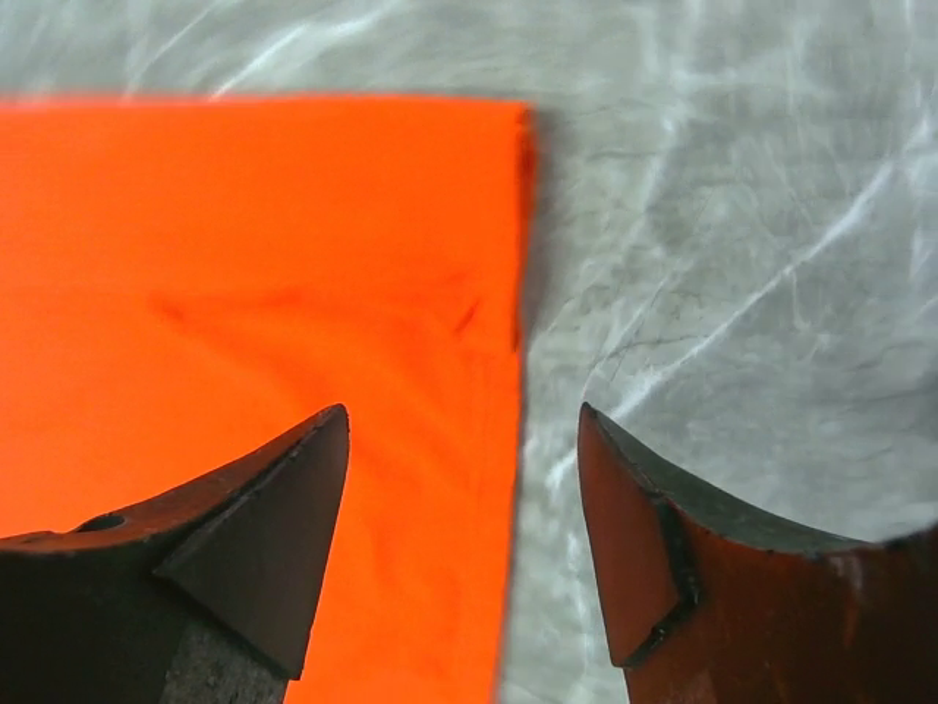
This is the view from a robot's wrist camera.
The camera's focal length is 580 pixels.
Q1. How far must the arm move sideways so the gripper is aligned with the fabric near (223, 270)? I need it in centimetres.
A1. Looks like 10.3 cm to the left.

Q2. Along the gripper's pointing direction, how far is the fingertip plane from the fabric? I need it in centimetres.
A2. Looks like 9.7 cm.

